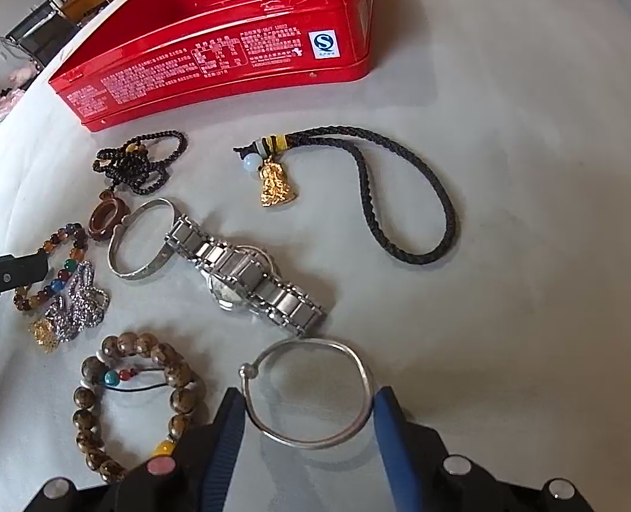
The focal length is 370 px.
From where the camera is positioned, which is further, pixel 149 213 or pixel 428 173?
pixel 149 213

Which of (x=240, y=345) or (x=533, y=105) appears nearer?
(x=240, y=345)

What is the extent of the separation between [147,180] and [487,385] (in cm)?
21.5

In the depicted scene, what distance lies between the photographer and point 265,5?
16.9 centimetres

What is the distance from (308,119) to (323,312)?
11.8 cm

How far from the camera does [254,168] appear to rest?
18.6 cm

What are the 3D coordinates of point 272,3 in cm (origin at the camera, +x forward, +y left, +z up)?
(16.7, 2.3, 14.4)

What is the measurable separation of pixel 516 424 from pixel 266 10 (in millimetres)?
233

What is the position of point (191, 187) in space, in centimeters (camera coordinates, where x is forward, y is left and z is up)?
(19.5, 6.9, 4.0)

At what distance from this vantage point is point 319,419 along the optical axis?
12.3 centimetres

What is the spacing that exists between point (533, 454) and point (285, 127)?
0.201 meters

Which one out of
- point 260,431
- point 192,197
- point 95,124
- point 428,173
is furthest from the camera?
point 95,124

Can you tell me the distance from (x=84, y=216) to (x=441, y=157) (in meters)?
0.222

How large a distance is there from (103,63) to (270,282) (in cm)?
20.8

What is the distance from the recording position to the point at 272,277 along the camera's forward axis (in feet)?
0.493

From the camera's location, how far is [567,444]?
0.321 feet

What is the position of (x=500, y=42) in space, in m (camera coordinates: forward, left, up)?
(0.217, -0.138, 0.169)

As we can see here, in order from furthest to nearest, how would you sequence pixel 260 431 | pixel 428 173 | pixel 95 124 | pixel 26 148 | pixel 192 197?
1. pixel 26 148
2. pixel 95 124
3. pixel 192 197
4. pixel 428 173
5. pixel 260 431

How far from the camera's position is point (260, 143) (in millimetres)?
185

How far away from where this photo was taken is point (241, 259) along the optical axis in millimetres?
151

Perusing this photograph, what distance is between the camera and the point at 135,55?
0.199 meters

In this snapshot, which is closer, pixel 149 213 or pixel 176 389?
pixel 176 389

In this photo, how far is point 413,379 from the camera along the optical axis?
124mm
